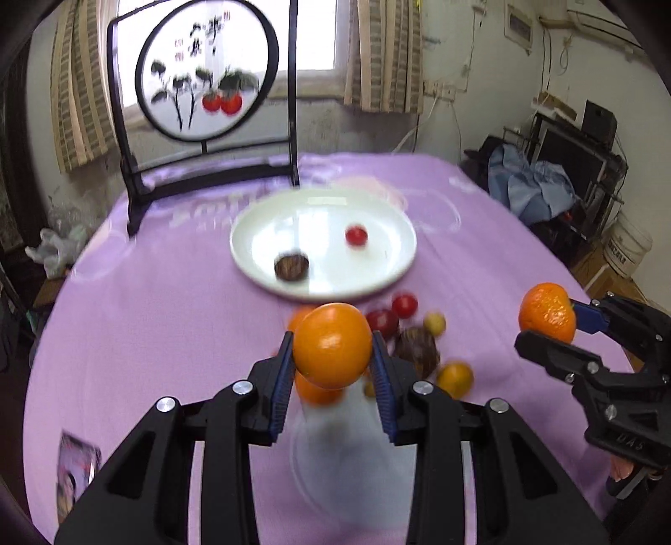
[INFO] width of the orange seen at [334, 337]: 3.3 cm
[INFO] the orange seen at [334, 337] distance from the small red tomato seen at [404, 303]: 19.0 cm
